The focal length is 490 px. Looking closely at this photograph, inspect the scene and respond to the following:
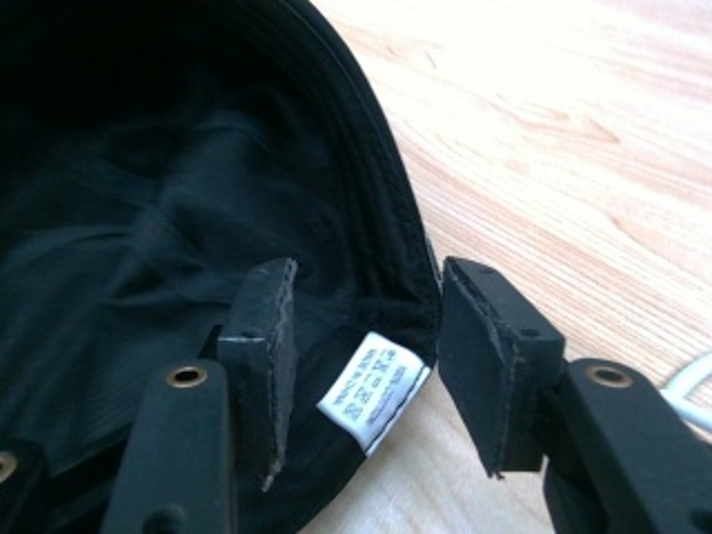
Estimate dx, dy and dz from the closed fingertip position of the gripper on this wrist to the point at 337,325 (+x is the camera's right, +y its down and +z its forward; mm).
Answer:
(-9, 13, 44)

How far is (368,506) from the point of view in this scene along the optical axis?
133 millimetres

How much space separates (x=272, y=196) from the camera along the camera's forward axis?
179 millimetres

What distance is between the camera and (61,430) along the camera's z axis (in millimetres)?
128

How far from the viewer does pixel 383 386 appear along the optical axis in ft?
0.409

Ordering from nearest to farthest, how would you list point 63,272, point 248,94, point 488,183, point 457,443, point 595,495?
point 595,495
point 457,443
point 63,272
point 248,94
point 488,183

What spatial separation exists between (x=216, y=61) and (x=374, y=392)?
14.1cm

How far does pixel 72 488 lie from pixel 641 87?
0.293 m

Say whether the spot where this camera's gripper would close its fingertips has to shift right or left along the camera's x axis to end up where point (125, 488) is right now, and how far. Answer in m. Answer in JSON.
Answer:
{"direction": "left", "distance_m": 0.026}

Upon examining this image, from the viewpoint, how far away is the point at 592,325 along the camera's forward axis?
169 mm

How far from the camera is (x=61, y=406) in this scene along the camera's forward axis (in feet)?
0.439

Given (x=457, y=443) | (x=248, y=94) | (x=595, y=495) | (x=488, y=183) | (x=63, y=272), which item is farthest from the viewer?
(x=488, y=183)

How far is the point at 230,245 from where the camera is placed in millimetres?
169

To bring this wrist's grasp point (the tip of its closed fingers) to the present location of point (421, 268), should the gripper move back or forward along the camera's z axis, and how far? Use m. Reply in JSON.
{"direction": "forward", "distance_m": 0.022}

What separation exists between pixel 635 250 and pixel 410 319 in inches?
4.36

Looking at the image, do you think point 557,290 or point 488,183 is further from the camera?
point 488,183

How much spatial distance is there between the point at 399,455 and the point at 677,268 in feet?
0.416

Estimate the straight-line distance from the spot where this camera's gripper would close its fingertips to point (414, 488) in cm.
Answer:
6.2

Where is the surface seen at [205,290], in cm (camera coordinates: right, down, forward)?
(-5.2, 0.8, 16.4)

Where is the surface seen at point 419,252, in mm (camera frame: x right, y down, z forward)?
(17, -4, 137)

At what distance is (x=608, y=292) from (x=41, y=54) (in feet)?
0.736

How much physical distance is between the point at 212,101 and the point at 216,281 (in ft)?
0.251

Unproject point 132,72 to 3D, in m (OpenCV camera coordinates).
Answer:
(-0.090, -0.078, 0.188)

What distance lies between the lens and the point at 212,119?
190 mm

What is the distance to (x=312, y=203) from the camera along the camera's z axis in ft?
0.588

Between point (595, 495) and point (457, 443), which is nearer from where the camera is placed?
point (595, 495)

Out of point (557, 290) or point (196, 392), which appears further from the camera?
point (557, 290)
